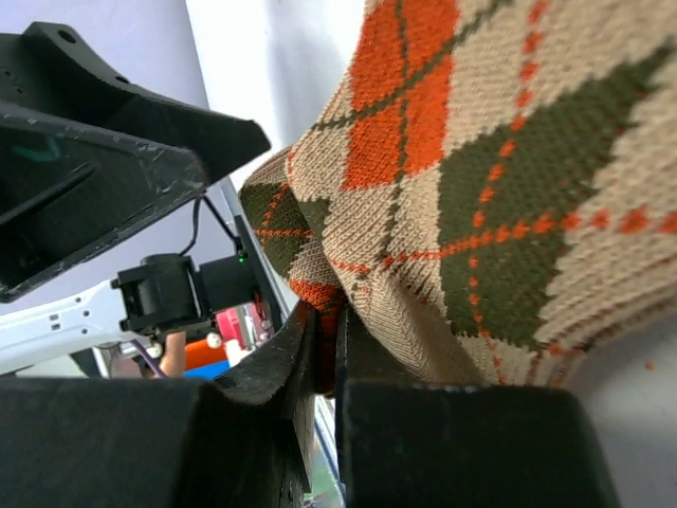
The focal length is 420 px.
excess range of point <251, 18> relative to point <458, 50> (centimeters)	15.2
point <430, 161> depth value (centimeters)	7.9
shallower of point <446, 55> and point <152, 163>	point <446, 55>
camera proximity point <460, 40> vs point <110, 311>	point <460, 40>
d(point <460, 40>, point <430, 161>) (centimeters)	2.1
